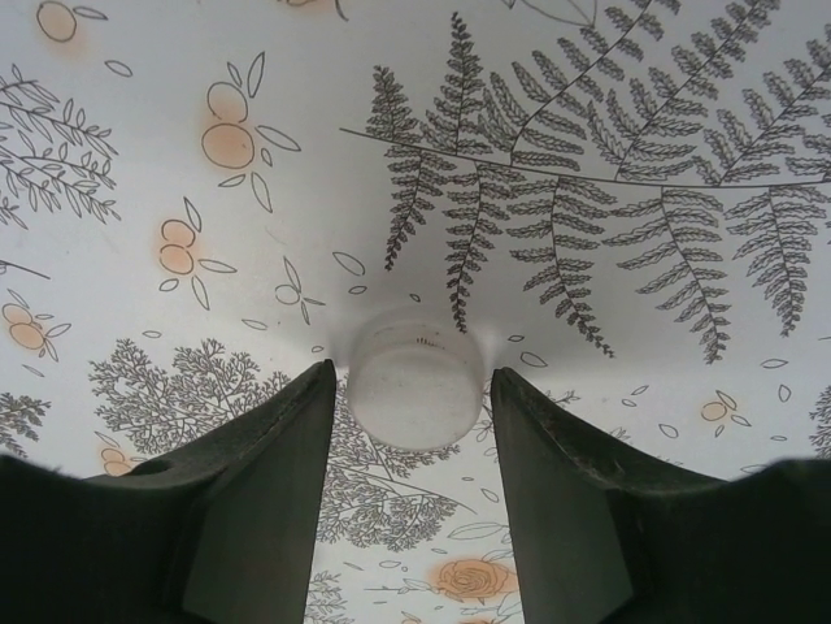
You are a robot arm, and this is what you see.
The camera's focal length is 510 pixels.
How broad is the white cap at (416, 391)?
approx. 38 mm
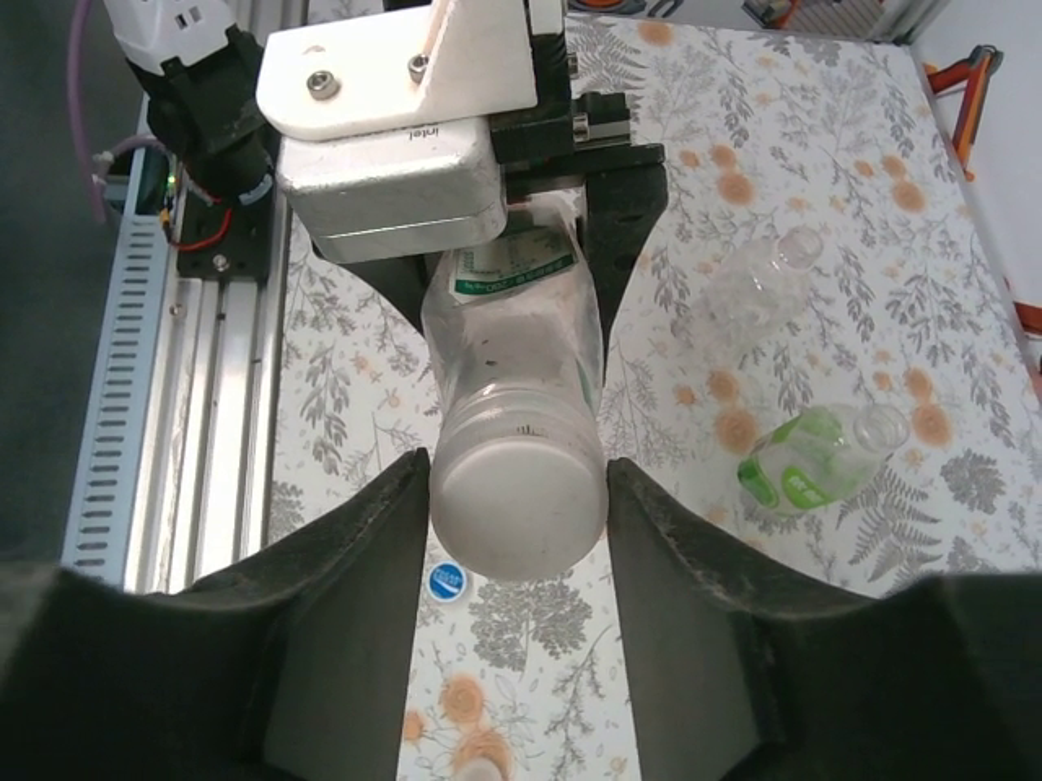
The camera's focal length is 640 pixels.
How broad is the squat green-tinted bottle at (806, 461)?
approx. 64 mm
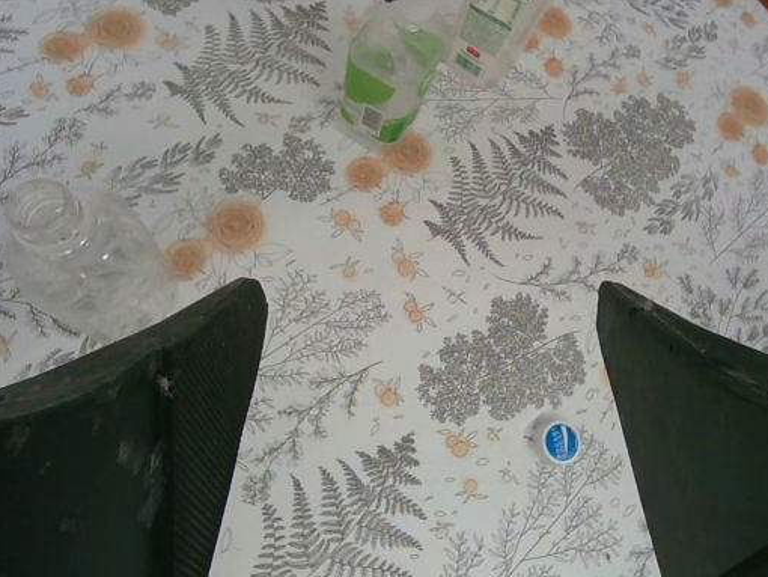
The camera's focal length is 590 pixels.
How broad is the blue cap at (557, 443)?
approx. 27 mm
